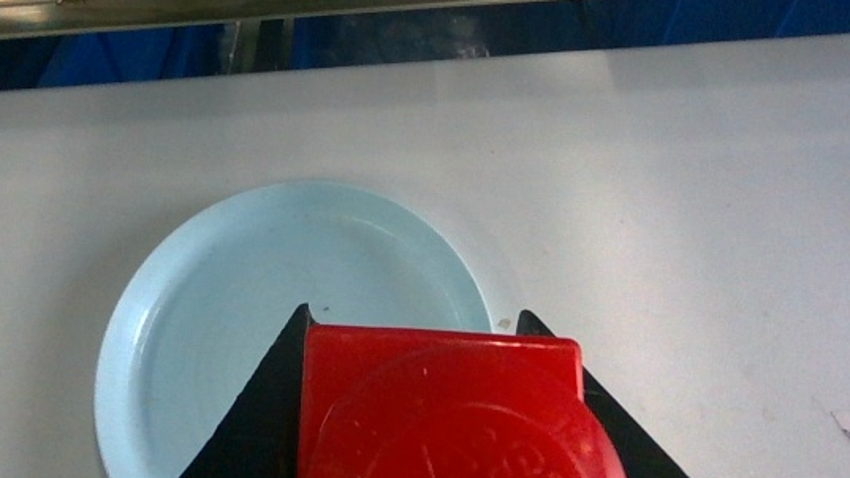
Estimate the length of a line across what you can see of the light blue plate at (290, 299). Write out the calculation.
Real size ≈ 18.0 cm
Opposite edges: (95, 406), (429, 225)
Apparent size = √((429 - 95)² + (406 - 225)²) = 380 px
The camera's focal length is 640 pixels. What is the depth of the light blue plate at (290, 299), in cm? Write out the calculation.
Depth = focal length · real size / apparent size = 640 · 18.0 / 380 = 30.3 cm
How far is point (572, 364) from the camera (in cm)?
7.0
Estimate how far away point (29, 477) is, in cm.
28.7
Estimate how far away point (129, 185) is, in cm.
37.2
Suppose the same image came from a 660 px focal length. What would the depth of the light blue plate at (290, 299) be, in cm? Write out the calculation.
Depth = focal length · real size / apparent size = 660 · 18.0 / 380 = 31.3 cm
